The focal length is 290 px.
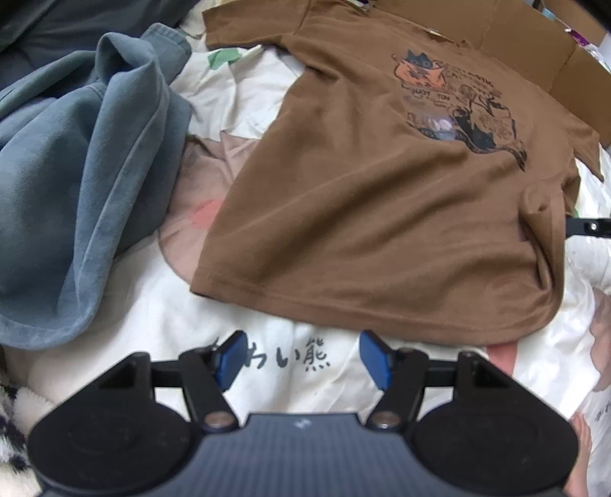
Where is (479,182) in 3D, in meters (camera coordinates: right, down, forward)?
(0.188, -0.089, 0.250)

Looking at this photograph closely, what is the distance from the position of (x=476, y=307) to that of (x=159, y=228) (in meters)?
0.284

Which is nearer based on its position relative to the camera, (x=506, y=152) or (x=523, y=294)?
(x=523, y=294)

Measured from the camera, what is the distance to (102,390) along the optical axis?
61 mm

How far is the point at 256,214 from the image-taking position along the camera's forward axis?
0.211 metres

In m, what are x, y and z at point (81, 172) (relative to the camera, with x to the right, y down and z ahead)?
(-0.180, -0.075, 0.169)

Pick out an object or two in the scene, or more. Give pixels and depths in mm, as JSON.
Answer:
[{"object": "brown T-shirt", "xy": [362, 214], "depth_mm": 229}, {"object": "crumpled blue-grey garment", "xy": [75, 182], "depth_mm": 168}]

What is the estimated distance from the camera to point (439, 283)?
0.209m

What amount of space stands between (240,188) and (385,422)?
0.642 ft

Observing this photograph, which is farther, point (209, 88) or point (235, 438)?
point (209, 88)

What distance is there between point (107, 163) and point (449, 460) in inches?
9.52

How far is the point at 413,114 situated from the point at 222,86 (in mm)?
232

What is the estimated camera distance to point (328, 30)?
0.338 metres

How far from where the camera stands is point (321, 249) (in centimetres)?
21.5

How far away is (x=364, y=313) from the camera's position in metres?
0.197

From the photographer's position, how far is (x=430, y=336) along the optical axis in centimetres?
19.4

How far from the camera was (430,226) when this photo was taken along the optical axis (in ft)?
0.755

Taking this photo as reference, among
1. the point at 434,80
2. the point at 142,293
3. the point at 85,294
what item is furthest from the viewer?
the point at 434,80
